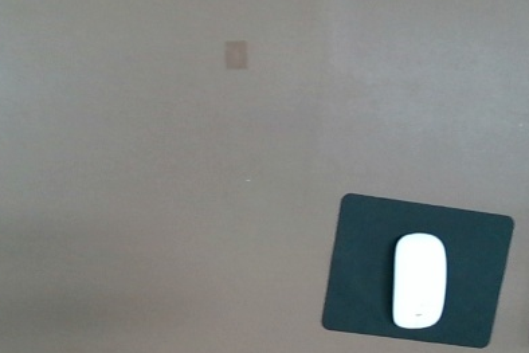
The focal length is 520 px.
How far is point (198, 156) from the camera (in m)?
0.576
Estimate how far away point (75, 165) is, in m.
0.571
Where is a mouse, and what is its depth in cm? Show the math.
Pixel: (419, 281)
Edge pixels: (419, 232), (419, 328)
Size in pixels = 328 - 232 = 96 px
True size: about 11.0 cm
Depth = focal length * true size / size in pixels = 520 * 11.0 / 96 = 59.6 cm
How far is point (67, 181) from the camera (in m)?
0.573
